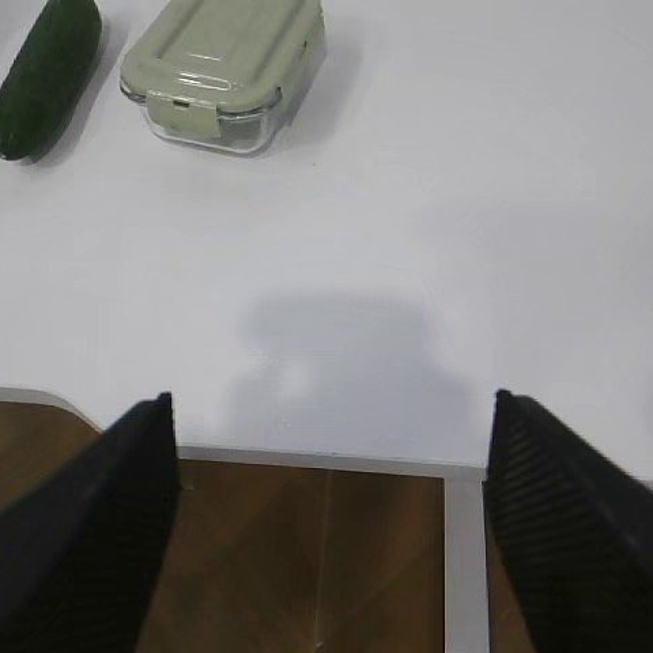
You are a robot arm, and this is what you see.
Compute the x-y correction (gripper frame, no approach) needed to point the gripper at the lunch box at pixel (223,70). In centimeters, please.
left by 5.9 cm, then up by 3.3 cm
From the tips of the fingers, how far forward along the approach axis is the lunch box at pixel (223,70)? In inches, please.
12.9 in
